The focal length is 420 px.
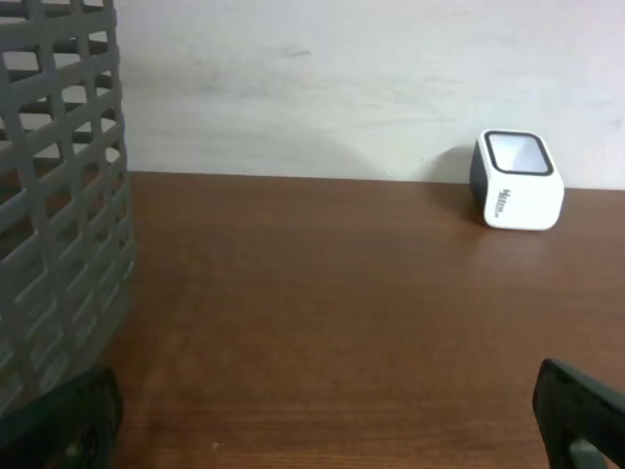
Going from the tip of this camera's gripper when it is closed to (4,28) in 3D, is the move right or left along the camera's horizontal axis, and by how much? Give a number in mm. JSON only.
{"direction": "left", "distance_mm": 130}

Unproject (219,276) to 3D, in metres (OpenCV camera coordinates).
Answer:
(-0.090, 0.041, 0.416)

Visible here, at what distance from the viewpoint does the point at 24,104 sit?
0.641 ft

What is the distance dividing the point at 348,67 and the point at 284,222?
229mm

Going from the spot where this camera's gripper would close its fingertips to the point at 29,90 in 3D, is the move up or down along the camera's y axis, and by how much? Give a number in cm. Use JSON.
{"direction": "up", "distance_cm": 10.0}

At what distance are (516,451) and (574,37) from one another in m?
0.519

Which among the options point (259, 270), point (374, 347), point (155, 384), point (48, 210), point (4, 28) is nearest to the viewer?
point (4, 28)

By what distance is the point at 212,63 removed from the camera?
1.861 ft

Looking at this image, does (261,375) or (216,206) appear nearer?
(261,375)

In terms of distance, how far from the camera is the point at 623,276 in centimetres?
42.1

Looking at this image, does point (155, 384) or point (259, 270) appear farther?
point (259, 270)

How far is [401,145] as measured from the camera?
60.9cm

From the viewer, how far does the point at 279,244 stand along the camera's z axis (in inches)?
18.48

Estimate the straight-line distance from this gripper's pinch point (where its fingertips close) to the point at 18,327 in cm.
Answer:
18.8

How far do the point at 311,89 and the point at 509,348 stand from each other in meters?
0.412

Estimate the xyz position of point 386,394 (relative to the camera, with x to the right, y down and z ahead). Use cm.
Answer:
(5.2, 11.3, 29.6)

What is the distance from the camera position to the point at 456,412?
0.929 ft

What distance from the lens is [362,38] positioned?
543 millimetres

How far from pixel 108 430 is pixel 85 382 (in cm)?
1.6

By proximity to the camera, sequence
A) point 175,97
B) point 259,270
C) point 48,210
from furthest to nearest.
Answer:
point 175,97, point 259,270, point 48,210

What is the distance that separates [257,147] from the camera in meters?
0.623

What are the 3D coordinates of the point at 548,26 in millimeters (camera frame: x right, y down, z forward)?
(302, -265, 522)

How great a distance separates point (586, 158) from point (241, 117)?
50.7 cm

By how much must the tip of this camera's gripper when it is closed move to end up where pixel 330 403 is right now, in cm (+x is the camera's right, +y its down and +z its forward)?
(0.9, 8.2, 19.5)

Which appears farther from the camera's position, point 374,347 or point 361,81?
point 361,81

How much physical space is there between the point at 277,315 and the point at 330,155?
0.321m

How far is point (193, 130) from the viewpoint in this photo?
2.016 ft
